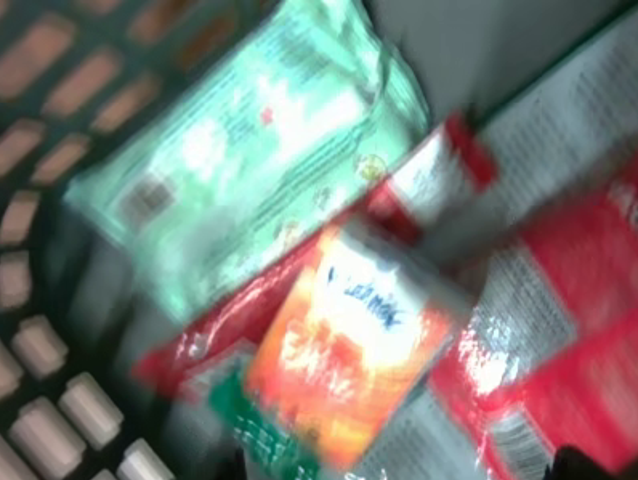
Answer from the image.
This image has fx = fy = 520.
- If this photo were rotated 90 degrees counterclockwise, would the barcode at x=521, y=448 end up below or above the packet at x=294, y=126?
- above
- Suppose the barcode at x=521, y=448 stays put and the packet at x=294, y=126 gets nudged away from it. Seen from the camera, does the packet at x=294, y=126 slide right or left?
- left
